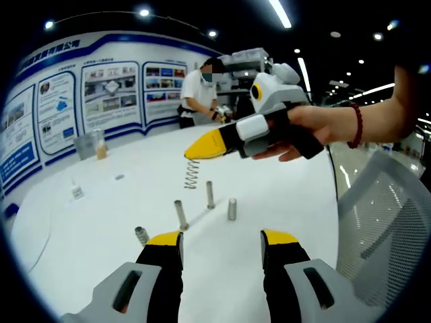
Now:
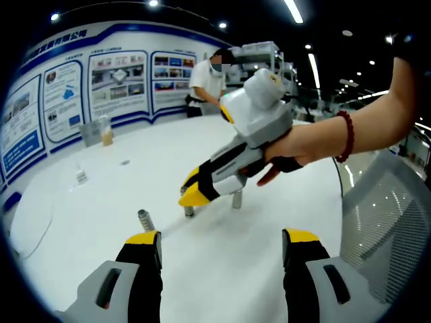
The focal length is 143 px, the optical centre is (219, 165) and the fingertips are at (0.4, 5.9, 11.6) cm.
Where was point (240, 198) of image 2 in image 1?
[235, 210]
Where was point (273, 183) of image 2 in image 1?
[268, 188]
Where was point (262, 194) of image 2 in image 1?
[258, 202]
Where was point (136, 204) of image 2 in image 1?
[132, 220]
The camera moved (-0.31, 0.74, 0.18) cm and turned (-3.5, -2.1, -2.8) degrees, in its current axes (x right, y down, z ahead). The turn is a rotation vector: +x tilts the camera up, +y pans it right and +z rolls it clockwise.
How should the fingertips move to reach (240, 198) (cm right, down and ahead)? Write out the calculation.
In image 1: (235, 210)
Lens distortion: small
With the camera's turn undone = (235, 210) rotated by (3.5, 2.1, 2.8) degrees = (238, 202)
Parallax in y = 202 - 198 = 4 px, too small to triangulate
Depth by eye ≈ 25.6 cm
Right of the camera ≈ 3.9 cm
Down from the camera ≈ 6.1 cm
Offset = (right, down, depth) - fingertips = (3.9, 6.1, 25.6) - (0.4, 5.9, 11.6) = (3.5, 0.2, 14.0) cm
Would closing now pinch that exact spot? no
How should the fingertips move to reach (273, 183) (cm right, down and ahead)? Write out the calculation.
In image 1: (268, 188)
Lens distortion: small
With the camera's turn undone = (268, 188) rotated by (3.5, 2.1, 2.8) degrees = (273, 182)
Parallax in y = 182 - 183 = -1 px, too small to triangulate
Depth by eye ≈ 31.4 cm
Right of the camera ≈ 12.5 cm
Down from the camera ≈ 4.3 cm
Offset = (right, down, depth) - fingertips = (12.5, 4.3, 31.4) - (0.4, 5.9, 11.6) = (12.1, -1.6, 19.8) cm
Would closing now pinch that exact spot? no
